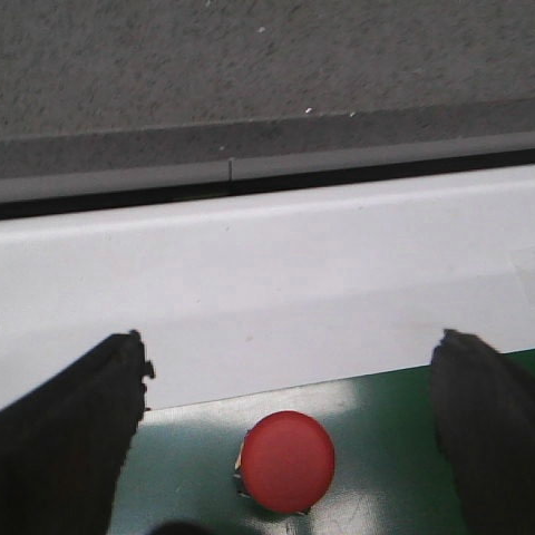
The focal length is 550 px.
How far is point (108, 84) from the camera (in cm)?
35.6
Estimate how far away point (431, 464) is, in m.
0.290
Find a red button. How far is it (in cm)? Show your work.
Location: (288, 450)
Edges: (241, 462), (333, 462)
Size in pixels = 333 - 241 = 92 px
True size ≈ 3.9 cm
Depth = focal length * true size / size in pixels = 550 * 3.9 / 92 = 23.3 cm
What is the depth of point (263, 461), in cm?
22.7
